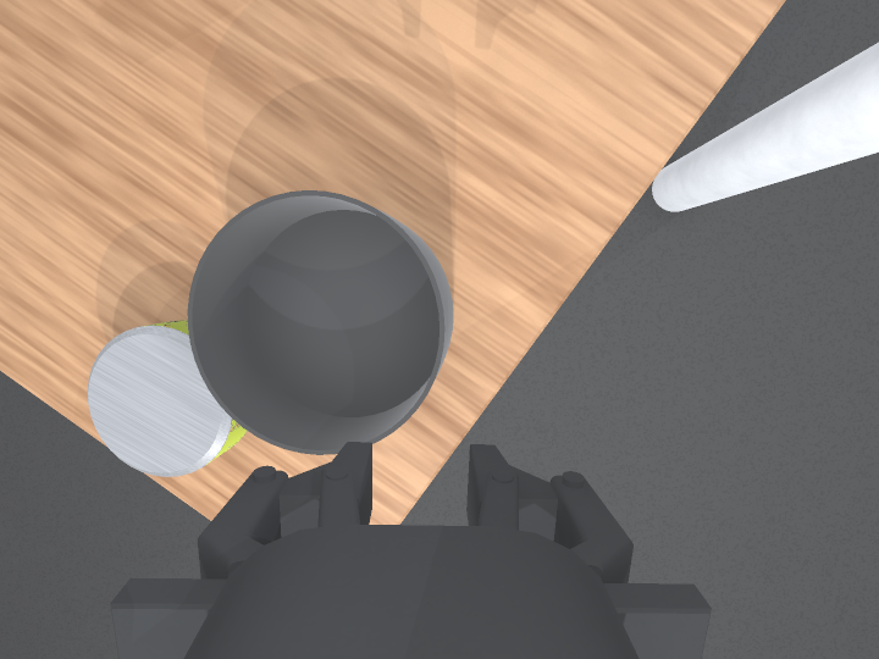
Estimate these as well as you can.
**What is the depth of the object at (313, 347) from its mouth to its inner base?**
Approx. 5 centimeters

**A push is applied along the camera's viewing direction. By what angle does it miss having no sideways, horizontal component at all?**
Approx. 10°

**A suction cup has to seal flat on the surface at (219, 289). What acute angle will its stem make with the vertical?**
Approx. 89°

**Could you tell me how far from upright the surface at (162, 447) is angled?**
Approx. 90°

